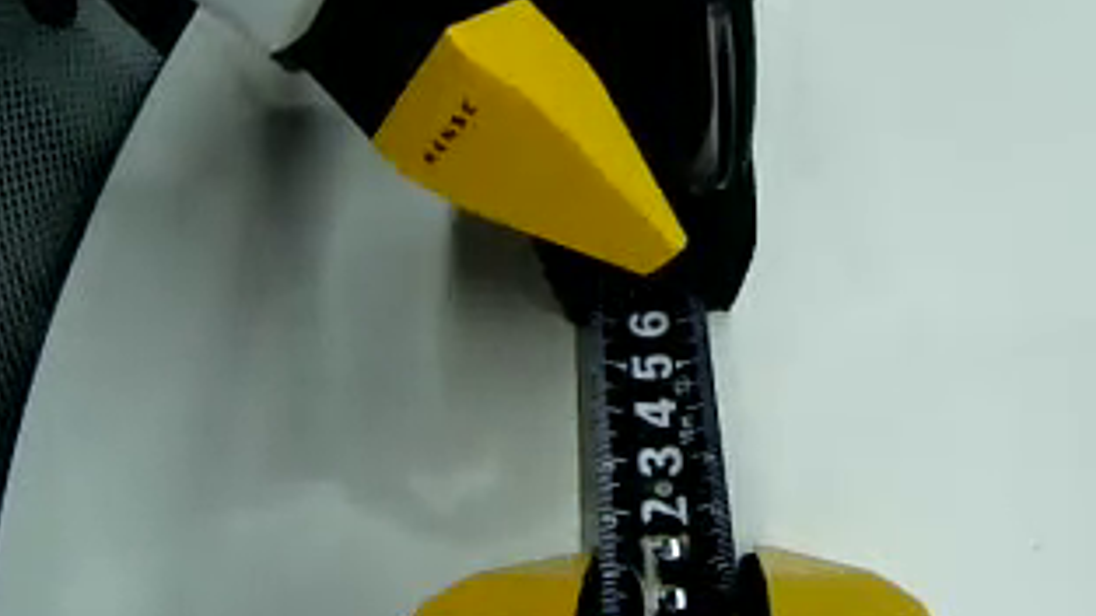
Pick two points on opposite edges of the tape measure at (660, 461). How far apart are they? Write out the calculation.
Real size ≈ 2.3 cm
Edge pixels: (587, 470), (719, 455)
Apparent size = √((719 - 587)² + (470 - 455)²) = 133 px
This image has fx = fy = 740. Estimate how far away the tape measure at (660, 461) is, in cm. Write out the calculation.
Distance from the camera = focal length · real size / apparent size = 740 · 2.3 / 133 = 12.8 cm
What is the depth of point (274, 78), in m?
0.22
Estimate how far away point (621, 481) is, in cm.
12.1
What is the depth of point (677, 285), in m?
0.14
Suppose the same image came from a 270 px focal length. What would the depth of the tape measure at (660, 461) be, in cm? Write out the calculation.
Distance from the camera = focal length · real size / apparent size = 270 · 2.3 / 133 = 4.7 cm
